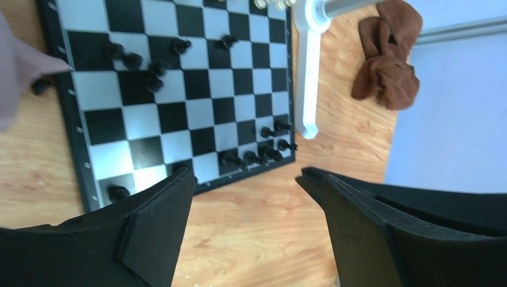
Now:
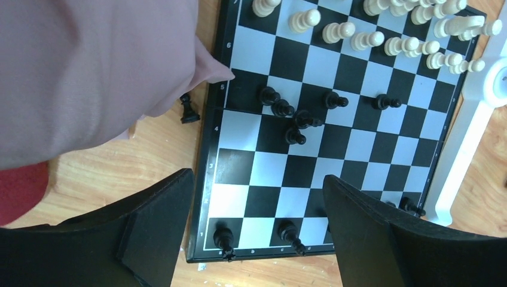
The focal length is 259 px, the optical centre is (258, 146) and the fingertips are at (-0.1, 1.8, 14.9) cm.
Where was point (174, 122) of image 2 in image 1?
[24, 98]
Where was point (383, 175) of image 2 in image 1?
[251, 105]
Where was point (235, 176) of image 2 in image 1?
[109, 134]
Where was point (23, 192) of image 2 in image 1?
out of view
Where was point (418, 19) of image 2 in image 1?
out of view
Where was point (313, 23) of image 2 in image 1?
out of view
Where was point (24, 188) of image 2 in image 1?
out of view
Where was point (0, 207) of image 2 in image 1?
out of view
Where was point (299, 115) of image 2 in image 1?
[153, 65]
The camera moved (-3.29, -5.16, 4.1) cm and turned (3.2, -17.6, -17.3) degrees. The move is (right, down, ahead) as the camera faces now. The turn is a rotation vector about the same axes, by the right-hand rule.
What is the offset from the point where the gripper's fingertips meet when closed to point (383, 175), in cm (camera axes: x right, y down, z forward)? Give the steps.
Match in image 1: (251, 105)
Lens distortion: small
Corrected for the turn = (251, 105) rotated by (-3.2, 17.6, 17.3) degrees = (342, 130)
Shift in y = 130 - 175 = -45 px
Pixels from centre = 130 - 146 = -16 px
Depth = (focal length × move down - pixels from centre × move ahead) / shift = (259 × (-5.16) - (-16) × 4.1) / (-45) = (-1336.44 - (-65.6)) / (-45) = -1270.84 / (-45) = 28.2 cm
Right of the camera ≈ 13.8 cm
Down from the camera ≈ 3.2 cm
Offset = (right, down, depth) - fingertips = (13.8, 3.2, 28.2) - (-0.1, 1.8, 14.9) = (13.9, 1.4, 13.3) cm
If I closed now, would that point be between the fingertips? no
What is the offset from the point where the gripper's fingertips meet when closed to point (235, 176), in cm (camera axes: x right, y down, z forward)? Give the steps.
Match in image 1: (109, 134)
Lens distortion: small
Corrected for the turn = (109, 134) rotated by (-3.2, 17.6, 17.3) degrees = (208, 121)
Shift in y = 121 - 176 = -55 px
Pixels from centre = 121 - 146 = -25 px
Depth = (focal length × move down - pixels from centre × move ahead) / shift = (259 × (-5.16) - (-25) × 4.1) / (-55) = (-1336.44 - (-102.5)) / (-55) = -1233.94 / (-55) = 22.4 cm
Right of the camera = (x - centre x) × depth / focal length = (235 - 258) × 22.4 / 259 = -2.0 cm
Down from the camera = (y - centre y) × depth / focal length = (176 - 146) × 22.4 / 259 = 2.6 cm
Offset = (right, down, depth) - fingertips = (-2.0, 2.6, 22.4) - (-0.1, 1.8, 14.9) = (-1.9, 0.8, 7.5) cm
If I closed now, would that point be between the fingertips? no
